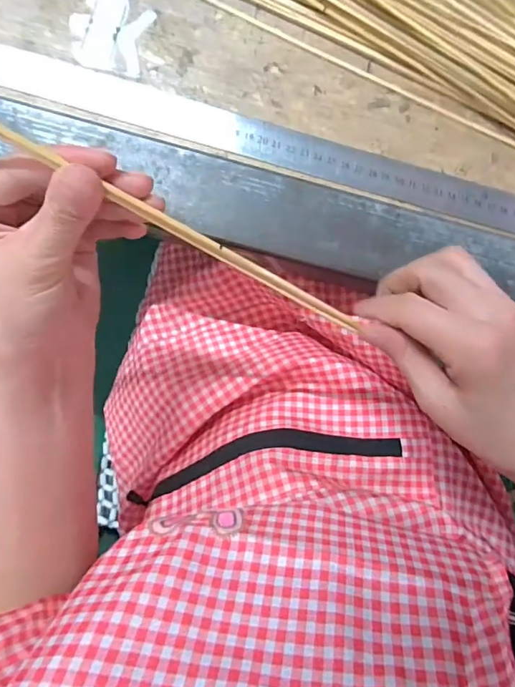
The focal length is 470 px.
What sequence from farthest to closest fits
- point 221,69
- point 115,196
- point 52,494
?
point 221,69
point 52,494
point 115,196

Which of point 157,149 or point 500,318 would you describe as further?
point 157,149

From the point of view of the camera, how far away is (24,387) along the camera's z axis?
0.252 metres

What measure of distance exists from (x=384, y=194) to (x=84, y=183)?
0.207m

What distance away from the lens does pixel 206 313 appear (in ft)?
1.404

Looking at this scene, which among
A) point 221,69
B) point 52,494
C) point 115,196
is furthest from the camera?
point 221,69

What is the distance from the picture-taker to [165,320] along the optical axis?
1.416 ft

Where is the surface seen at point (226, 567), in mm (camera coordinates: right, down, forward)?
(-15, 114, 246)

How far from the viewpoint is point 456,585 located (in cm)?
23.5

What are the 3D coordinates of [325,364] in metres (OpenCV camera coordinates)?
(0.055, 0.016, 0.365)

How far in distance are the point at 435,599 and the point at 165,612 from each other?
131 millimetres

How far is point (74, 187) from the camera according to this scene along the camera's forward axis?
194 millimetres

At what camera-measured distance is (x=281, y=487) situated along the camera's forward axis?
0.320 m

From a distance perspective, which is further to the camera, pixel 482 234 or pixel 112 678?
pixel 482 234

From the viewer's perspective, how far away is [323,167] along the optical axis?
1.048 ft

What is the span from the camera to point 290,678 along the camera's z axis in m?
0.205

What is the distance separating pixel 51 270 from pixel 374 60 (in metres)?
0.265

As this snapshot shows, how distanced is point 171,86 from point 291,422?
0.257 meters

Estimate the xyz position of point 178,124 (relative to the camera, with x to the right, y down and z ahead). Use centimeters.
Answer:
(-5.4, -15.2, 32.2)

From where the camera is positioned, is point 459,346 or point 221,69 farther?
point 221,69

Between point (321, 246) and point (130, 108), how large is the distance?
0.162 meters

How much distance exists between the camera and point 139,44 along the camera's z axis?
325mm
